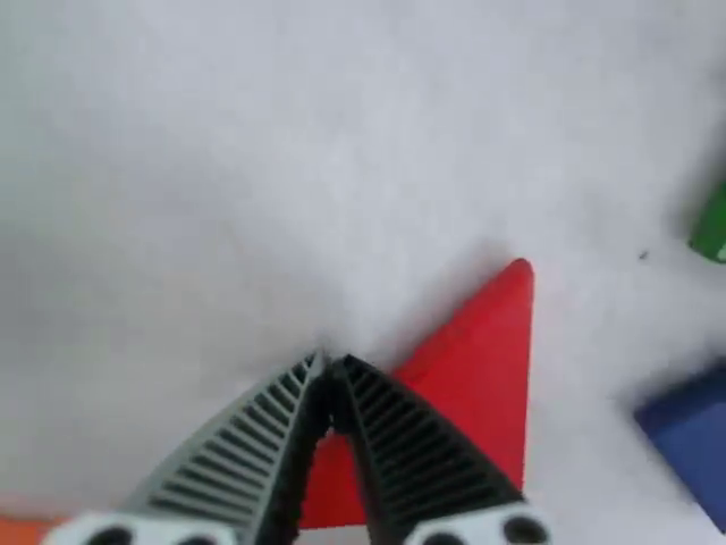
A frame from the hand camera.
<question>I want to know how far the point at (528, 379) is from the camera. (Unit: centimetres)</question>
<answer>12.1 cm</answer>
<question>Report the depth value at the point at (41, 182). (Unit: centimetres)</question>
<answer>9.7 cm</answer>
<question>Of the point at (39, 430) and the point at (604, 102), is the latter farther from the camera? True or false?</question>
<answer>false</answer>
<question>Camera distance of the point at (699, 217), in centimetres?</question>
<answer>11.6 cm</answer>
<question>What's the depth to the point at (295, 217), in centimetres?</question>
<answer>10.6 cm</answer>
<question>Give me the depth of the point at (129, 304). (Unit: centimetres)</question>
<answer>11.1 cm</answer>
